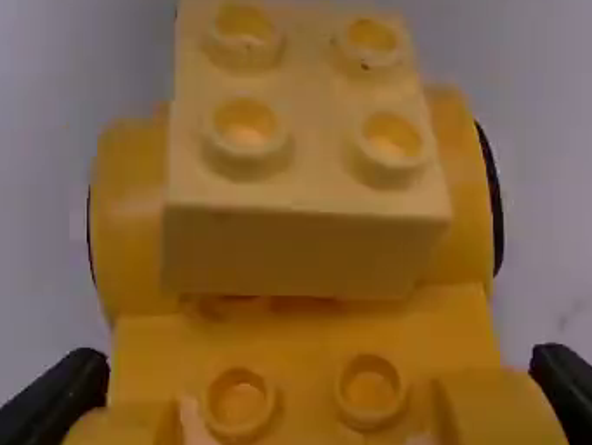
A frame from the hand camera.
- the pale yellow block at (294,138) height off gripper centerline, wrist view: up 3.9 centimetres
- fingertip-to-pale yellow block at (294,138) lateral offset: left 0.4 centimetres
